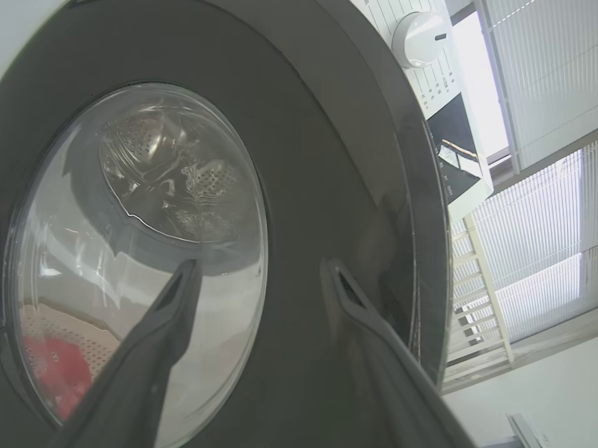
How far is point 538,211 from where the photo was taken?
1.848 metres

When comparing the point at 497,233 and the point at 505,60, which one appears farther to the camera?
the point at 497,233

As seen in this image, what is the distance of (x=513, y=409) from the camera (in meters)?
2.267

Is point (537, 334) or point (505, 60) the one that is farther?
point (537, 334)

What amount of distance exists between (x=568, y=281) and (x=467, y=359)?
0.846 meters

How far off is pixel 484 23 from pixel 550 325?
7.326 ft

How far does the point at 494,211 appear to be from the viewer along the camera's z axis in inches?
71.12

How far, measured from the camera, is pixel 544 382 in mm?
2267

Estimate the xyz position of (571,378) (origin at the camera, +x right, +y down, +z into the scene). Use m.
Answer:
(1.770, 1.009, 2.192)

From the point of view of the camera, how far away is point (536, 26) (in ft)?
4.172

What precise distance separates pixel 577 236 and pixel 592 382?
0.959 meters

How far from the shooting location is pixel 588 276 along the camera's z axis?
7.209 ft

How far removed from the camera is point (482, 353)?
2.436m

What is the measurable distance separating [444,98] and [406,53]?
0.313 ft

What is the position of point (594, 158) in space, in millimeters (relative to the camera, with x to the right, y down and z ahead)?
(1474, -332, 1684)

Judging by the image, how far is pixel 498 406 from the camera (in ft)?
7.620

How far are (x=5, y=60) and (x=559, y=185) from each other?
222.2 centimetres

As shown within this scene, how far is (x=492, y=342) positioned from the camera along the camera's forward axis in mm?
2392

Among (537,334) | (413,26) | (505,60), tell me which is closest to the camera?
(413,26)

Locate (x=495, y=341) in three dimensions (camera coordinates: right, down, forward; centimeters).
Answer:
(138.5, 83.5, 238.6)

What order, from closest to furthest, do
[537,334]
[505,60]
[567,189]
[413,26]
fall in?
1. [413,26]
2. [505,60]
3. [567,189]
4. [537,334]

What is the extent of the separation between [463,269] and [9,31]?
6.912ft

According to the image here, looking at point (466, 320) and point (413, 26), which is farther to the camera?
point (466, 320)
